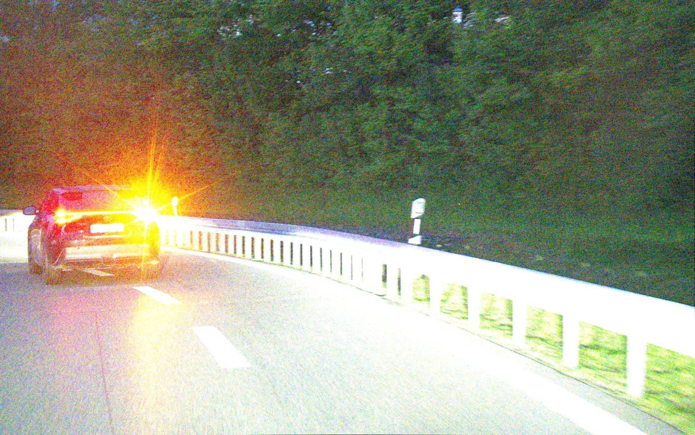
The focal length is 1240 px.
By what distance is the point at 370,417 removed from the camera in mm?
8353

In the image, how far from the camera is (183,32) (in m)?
38.5

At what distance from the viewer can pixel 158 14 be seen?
131 ft

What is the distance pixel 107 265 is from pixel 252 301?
3.54 metres

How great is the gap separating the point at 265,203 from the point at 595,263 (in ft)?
56.5

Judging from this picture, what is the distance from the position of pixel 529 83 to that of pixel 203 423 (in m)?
14.5

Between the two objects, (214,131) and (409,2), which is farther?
(214,131)

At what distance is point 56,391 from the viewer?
9.69m

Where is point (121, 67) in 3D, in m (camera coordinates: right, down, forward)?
(-7.69, -4.97, 42.70)

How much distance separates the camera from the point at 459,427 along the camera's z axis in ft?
26.4

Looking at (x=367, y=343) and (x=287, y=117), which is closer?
(x=367, y=343)

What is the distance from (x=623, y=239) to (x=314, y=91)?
53.6 feet

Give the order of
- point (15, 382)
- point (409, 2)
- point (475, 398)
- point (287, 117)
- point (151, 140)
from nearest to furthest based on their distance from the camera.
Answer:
point (475, 398) < point (15, 382) < point (409, 2) < point (287, 117) < point (151, 140)

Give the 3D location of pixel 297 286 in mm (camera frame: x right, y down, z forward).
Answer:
(-709, 1097, 18591)

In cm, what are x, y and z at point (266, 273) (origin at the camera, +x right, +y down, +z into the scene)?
(-136, 103, 2135)

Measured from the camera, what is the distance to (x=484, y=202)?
22772 millimetres

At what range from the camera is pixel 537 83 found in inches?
848

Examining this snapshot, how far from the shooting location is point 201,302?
1660cm

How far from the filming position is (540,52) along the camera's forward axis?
1972cm

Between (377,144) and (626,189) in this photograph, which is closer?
(626,189)

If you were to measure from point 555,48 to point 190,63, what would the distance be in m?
20.5

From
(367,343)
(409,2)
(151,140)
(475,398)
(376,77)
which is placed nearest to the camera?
(475,398)

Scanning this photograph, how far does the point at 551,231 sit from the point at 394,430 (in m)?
10.5
